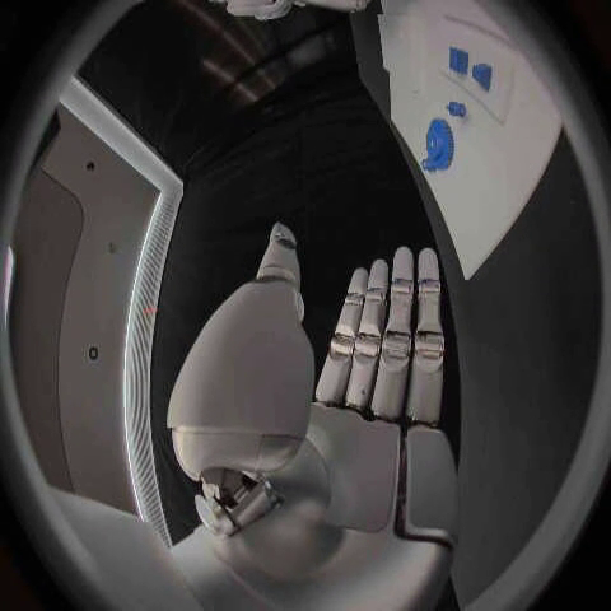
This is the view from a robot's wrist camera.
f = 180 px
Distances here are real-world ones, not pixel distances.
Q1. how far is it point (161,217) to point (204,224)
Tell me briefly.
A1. They're about 0.616 m apart.

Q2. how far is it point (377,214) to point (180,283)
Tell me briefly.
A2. They're about 1.295 m apart.

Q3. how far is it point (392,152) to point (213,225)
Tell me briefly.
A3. They're about 1.209 m apart.

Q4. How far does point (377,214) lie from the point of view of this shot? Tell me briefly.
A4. I'd say 0.718 m.

